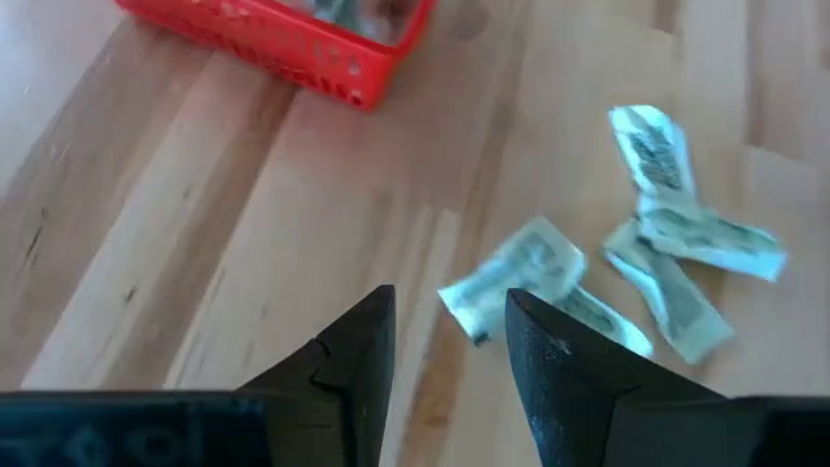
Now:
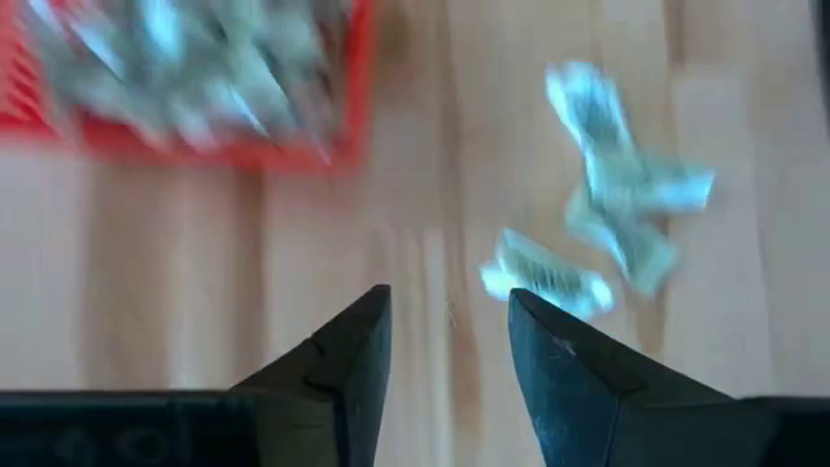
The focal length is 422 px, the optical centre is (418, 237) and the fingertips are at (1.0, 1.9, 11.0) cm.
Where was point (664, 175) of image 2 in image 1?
[726, 240]
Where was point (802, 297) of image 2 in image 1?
out of view
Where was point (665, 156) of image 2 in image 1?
[731, 219]
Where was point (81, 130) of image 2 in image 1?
out of view
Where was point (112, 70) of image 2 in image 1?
out of view
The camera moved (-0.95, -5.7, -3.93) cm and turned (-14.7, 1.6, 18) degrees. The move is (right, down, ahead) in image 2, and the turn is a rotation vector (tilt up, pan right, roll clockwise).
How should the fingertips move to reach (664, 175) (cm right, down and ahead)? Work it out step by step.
Match in image 1: (726, 240)
Lens distortion: small
Without the rotation = (726, 240) rotated by (14.7, -1.6, -18) degrees = (695, 33)
Disparity in y = 33 − 175 = -142 px
Pixels from centre = 33 − 237 = -204 px
Depth = (focal length × move down − pixels from centre × move ahead) / disparity = (422 × (-5.7) − (-204) × (-3.93)) / (-142) = (-2405.4 − 801.72) / (-142) = -3207.12 / (-142) = 22.6 cm
Right of the camera ≈ 13.4 cm
Down from the camera ≈ -3.3 cm
From the fingertips = (right, down, depth) − fingertips = (13.4, -3.3, 22.6) − (1.0, 1.9, 11.0) = (12.4, -5.2, 11.6) cm
Between the fingers? no
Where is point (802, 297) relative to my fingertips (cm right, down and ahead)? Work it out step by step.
Match in image 1: out of view, so can't triangulate
Depth by eye ≈ 22.8 cm
Right of the camera ≈ 21.1 cm
Down from the camera ≈ 3.3 cm
From the fingertips = (right, down, depth) − fingertips = (21.1, 3.3, 22.8) − (1.0, 1.9, 11.0) = (20.1, 1.4, 11.8) cm
Between the fingers? no
